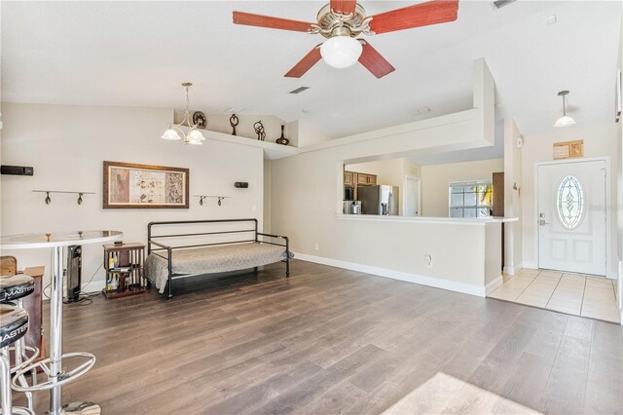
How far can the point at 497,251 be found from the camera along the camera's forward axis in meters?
4.54

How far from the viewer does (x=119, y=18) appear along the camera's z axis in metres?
2.23

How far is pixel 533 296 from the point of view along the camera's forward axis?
3.92 metres

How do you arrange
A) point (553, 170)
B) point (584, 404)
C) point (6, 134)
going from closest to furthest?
1. point (584, 404)
2. point (6, 134)
3. point (553, 170)

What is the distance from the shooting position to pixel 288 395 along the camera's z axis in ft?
6.18

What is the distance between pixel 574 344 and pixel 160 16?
4.44 meters

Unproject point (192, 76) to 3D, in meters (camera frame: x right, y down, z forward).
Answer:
(-1.43, -1.56, 3.48)

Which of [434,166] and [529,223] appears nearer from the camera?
[529,223]

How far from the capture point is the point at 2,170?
3389 mm

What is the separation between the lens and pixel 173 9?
2238 millimetres

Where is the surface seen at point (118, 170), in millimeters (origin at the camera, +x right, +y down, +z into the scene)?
(-2822, -533, 4254)

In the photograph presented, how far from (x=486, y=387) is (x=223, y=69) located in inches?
153

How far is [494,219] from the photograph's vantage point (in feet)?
13.5

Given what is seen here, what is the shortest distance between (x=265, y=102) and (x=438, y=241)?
3687 mm

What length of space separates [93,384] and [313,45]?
3.51 m

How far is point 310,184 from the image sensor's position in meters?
6.35

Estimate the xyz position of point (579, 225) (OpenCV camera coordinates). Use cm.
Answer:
(483, 32, 525)

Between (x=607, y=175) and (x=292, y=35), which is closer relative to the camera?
(x=292, y=35)

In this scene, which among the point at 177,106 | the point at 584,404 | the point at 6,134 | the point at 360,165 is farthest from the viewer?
the point at 360,165

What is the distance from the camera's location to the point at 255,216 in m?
5.89

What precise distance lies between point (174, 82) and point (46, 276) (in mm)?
3005

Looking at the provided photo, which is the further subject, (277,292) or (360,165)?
(360,165)

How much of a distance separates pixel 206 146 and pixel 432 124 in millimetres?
3753
